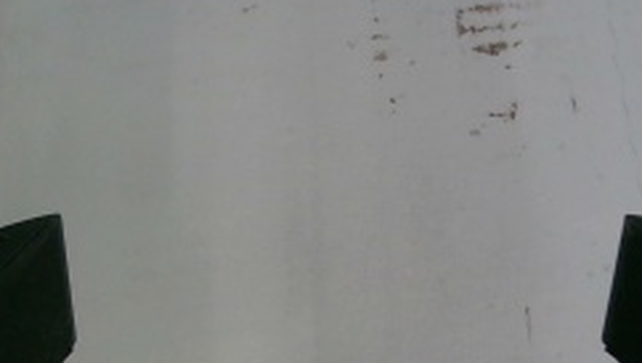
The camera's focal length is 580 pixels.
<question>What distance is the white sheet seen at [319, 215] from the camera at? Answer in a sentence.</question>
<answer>Measured from the camera, the white sheet seen at [319, 215] is 10 in away.</answer>
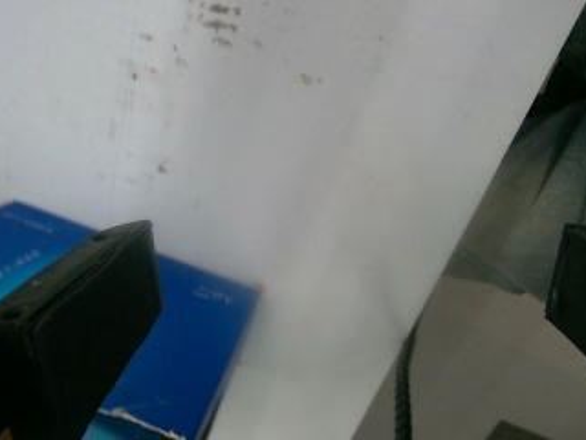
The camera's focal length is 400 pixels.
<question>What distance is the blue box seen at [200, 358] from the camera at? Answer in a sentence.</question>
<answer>Measured from the camera, the blue box seen at [200, 358] is 11 in away.</answer>
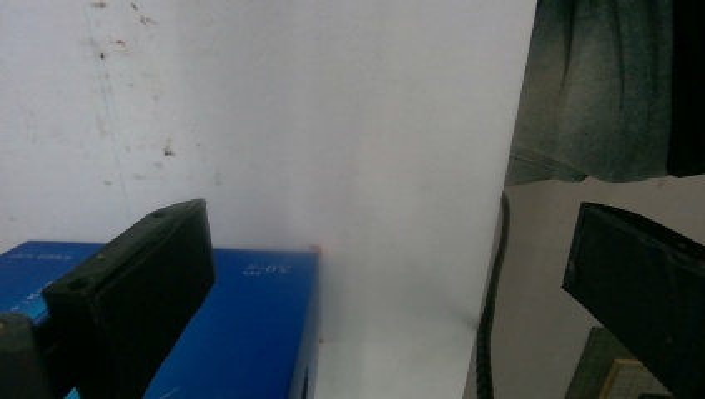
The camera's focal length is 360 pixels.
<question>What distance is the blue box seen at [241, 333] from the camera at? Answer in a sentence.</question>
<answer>Measured from the camera, the blue box seen at [241, 333] is 8 in away.</answer>
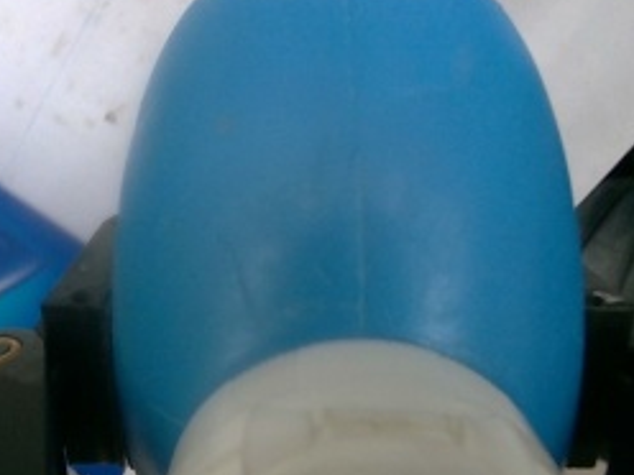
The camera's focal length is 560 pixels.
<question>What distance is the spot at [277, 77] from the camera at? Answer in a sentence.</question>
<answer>Measured from the camera, the spot at [277, 77] is 3 in away.</answer>
